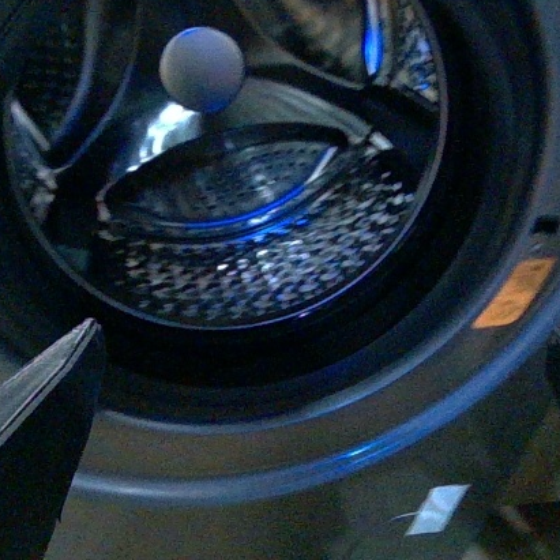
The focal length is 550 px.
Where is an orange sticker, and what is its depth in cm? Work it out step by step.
Pixel: (515, 292)
Edge pixels: (491, 327), (545, 256)
Size in pixels = √((545 − 491)² + (327 − 256)²) = 89 px
Real size ≈ 6.3 cm
Distance = focal length × real size / size in pixels = 550 × 6.3 / 89 = 38.9 cm
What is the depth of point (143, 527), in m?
0.431
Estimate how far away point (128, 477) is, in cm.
40.5
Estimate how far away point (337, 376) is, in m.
0.426
